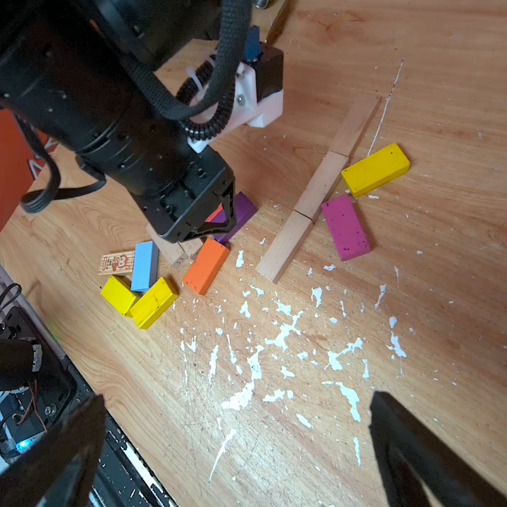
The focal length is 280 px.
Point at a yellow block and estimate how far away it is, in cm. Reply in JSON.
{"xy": [386, 164], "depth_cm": 29.3}
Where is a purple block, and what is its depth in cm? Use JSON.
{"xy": [350, 238], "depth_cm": 28.3}
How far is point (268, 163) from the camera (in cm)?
36.2
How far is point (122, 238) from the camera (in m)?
0.420
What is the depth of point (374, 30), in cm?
36.1
